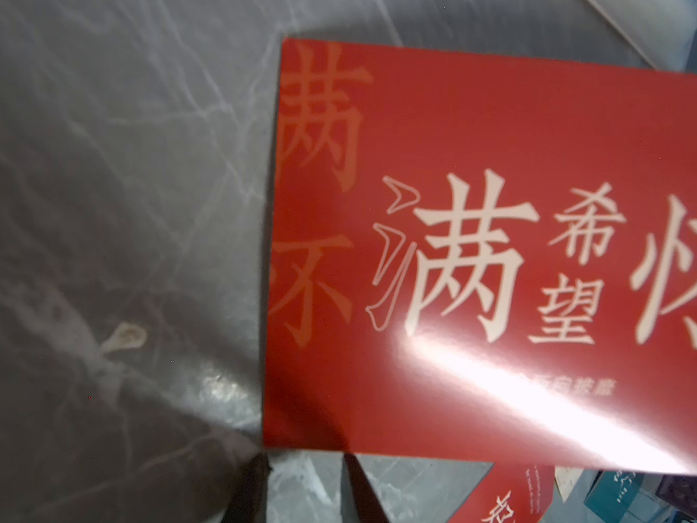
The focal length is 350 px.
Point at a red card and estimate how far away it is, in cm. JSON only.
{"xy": [543, 230], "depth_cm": 8.5}
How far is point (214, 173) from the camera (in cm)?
7.1
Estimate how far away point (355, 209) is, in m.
0.081
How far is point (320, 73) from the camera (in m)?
0.075
